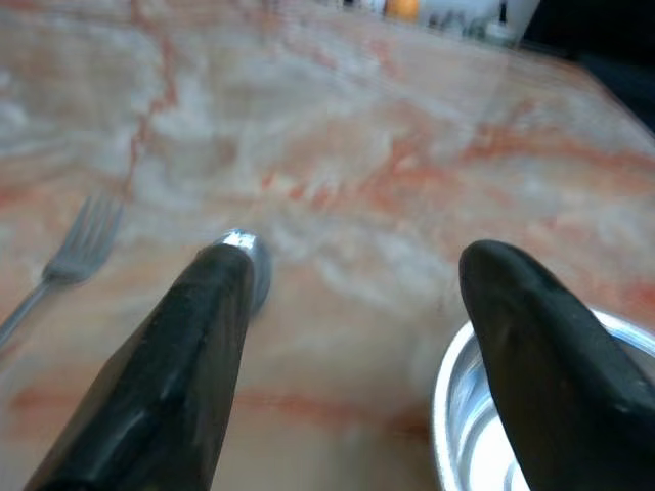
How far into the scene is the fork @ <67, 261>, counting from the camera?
21.0 cm
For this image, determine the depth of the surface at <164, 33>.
46.8 cm
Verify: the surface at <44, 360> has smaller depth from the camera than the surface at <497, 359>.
no
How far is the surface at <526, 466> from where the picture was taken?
7.3 cm
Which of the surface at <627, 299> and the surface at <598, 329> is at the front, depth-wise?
the surface at <598, 329>
